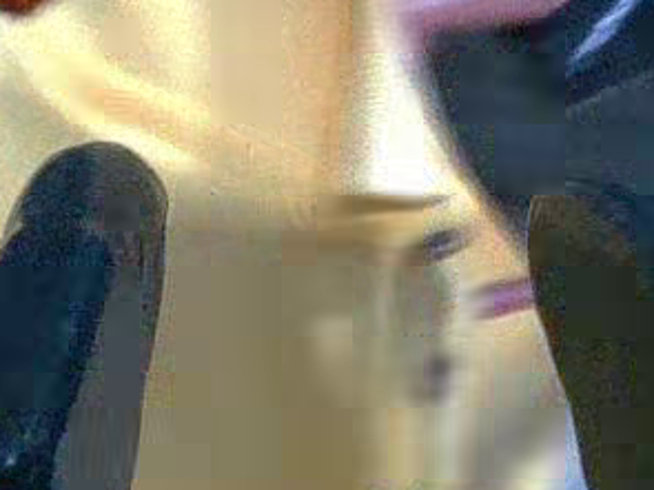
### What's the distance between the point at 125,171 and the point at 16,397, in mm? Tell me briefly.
From the point at 125,171 to the point at 16,397 it is 35 mm.

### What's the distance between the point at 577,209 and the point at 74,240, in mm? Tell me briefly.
From the point at 577,209 to the point at 74,240 it is 53 mm.

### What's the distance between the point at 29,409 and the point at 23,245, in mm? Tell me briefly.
From the point at 29,409 to the point at 23,245 it is 18 mm.

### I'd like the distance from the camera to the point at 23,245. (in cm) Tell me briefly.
Relative to the camera, the point at 23,245 sits at a depth of 7.4 cm.

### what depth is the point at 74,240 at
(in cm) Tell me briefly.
The camera sees the point at 74,240 at a depth of 7.4 cm.

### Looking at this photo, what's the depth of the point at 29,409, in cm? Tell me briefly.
The camera sees the point at 29,409 at a depth of 6.1 cm.

